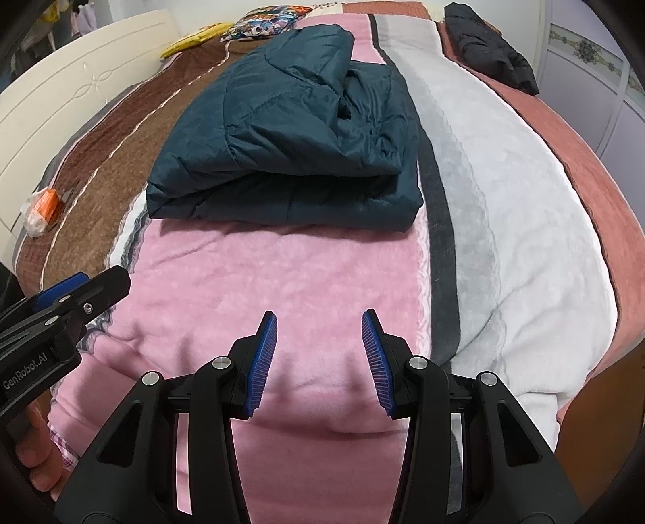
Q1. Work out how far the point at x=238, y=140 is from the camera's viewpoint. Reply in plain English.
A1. The point at x=238, y=140 has a depth from the camera of 164 mm.

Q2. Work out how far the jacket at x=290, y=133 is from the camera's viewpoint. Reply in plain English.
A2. The jacket at x=290, y=133 has a depth from the camera of 157 mm.

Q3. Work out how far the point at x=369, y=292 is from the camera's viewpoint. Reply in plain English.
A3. The point at x=369, y=292 has a depth from the camera of 203 mm.

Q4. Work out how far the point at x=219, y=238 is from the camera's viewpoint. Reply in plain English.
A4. The point at x=219, y=238 has a depth from the camera of 238 mm.

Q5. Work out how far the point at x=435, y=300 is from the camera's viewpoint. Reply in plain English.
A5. The point at x=435, y=300 has a depth from the camera of 193 mm.

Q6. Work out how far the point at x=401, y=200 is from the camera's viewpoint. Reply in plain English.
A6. The point at x=401, y=200 has a depth from the camera of 193 mm.

